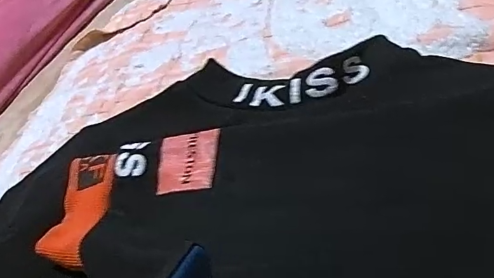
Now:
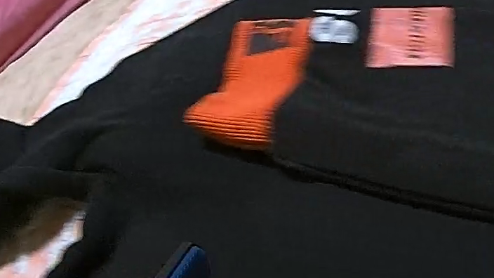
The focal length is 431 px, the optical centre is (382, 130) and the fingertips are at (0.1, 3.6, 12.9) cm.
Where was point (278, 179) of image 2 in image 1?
out of view
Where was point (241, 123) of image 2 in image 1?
[67, 253]
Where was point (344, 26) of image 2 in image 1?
[137, 160]
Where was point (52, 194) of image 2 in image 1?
out of view
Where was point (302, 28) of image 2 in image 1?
[110, 164]
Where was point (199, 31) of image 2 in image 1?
[52, 166]
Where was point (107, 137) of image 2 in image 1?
out of view
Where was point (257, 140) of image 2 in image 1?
[77, 265]
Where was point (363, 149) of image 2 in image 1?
[135, 272]
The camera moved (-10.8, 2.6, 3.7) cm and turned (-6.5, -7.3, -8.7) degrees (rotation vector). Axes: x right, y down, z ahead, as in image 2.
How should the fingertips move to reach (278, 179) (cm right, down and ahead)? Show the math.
In image 1: out of view, so can't triangulate
Estimated depth ≈ 19.2 cm
Right of the camera = (x - centre x) × depth / focal length = (278 - 382) × 19.2 / 431 = -4.6 cm
Down from the camera = (y - centre y) × depth / focal length = (179 - 130) × 19.2 / 431 = 2.2 cm
Offset = (right, down, depth) - fingertips = (-4.6, 2.2, 19.2) - (0.1, 3.6, 12.9) = (-4.7, -1.4, 6.3) cm
Would the fingertips close on that exact spot? no
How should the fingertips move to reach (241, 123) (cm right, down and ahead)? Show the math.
In image 1: (67, 253)
Lens distortion: too large to triangulate
Estimated depth ≈ 19.8 cm
Right of the camera ≈ -6.7 cm
Down from the camera ≈ -0.3 cm
Offset = (right, down, depth) - fingertips = (-6.7, -0.3, 19.8) - (0.1, 3.6, 12.9) = (-6.8, -3.9, 6.9) cm
Would the fingertips close on that exact spot? no
